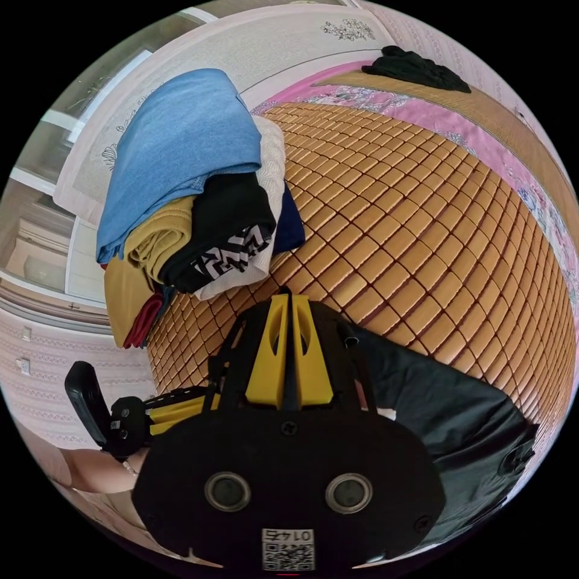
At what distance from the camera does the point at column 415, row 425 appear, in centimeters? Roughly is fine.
Around 10 centimeters.
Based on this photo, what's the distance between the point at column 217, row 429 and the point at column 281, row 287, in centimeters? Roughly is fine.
Around 17 centimeters.
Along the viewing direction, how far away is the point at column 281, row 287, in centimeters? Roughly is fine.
Around 20 centimeters.
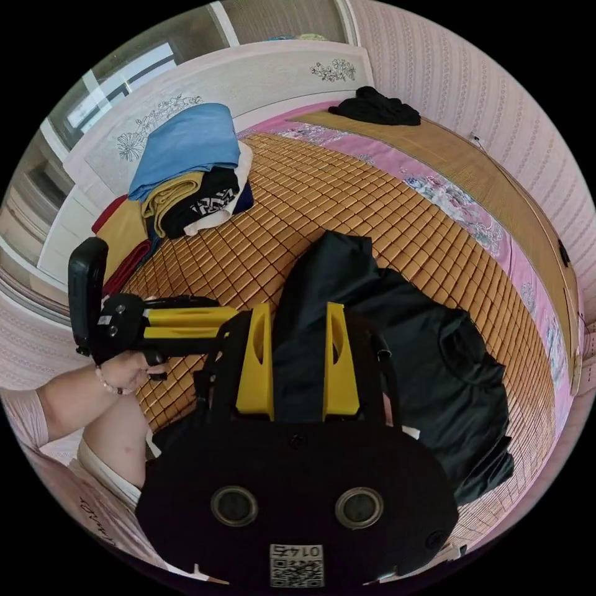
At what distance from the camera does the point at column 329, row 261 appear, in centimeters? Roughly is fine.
Around 26 centimeters.
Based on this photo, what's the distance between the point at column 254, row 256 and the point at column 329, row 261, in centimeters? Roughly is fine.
Around 14 centimeters.
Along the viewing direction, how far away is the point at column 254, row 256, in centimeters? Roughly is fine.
Around 30 centimeters.
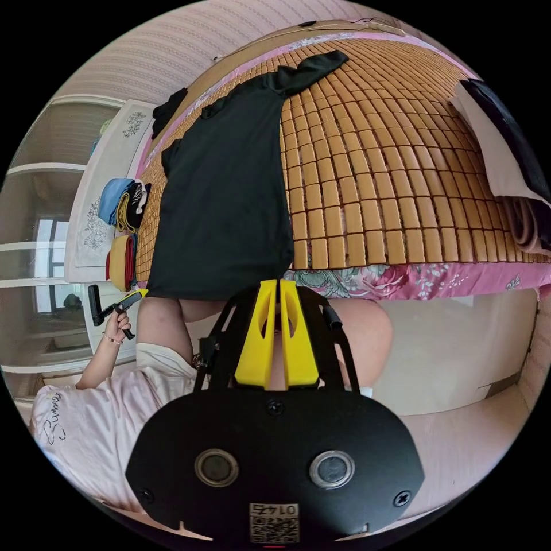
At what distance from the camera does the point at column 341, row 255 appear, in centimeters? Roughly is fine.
Around 17 centimeters.
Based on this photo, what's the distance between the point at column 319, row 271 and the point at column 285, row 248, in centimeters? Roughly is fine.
Around 5 centimeters.
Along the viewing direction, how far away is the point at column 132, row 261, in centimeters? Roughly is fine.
Around 66 centimeters.
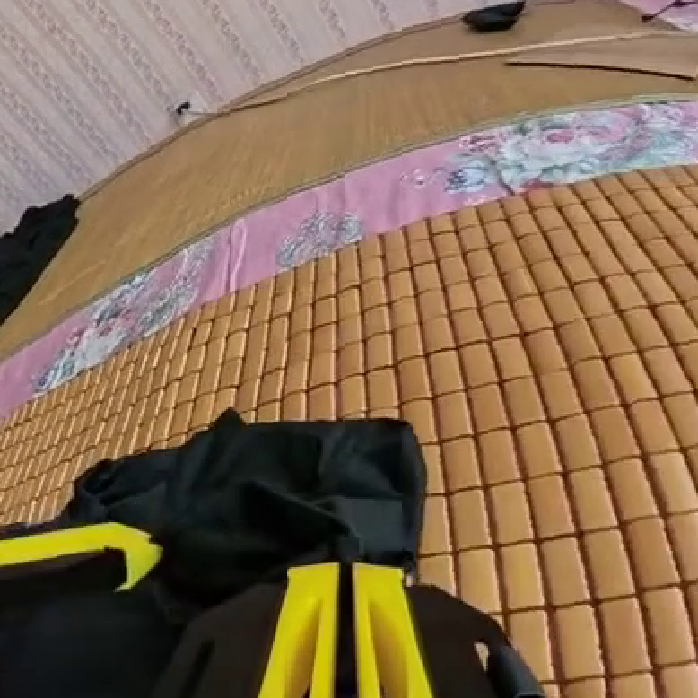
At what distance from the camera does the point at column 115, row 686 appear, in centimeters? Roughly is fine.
Around 26 centimeters.
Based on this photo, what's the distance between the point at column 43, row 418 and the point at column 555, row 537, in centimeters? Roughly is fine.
Around 59 centimeters.
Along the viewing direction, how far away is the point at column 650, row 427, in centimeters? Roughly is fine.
Around 25 centimeters.
